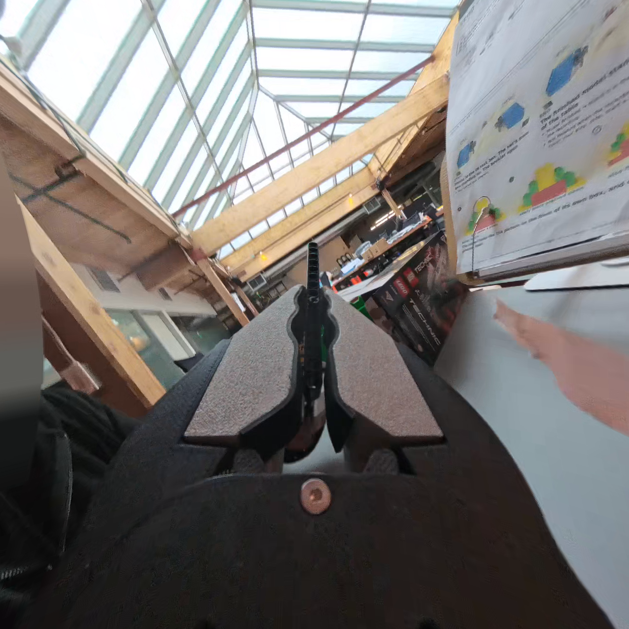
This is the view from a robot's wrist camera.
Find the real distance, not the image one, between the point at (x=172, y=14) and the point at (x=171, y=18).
0.04 m

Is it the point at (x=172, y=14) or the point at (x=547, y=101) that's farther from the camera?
the point at (x=172, y=14)

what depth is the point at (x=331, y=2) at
4.15 m

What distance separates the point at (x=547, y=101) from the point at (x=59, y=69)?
4.33 m

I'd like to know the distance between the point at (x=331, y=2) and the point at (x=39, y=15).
3.96 m

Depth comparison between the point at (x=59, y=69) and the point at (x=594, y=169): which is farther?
the point at (x=59, y=69)

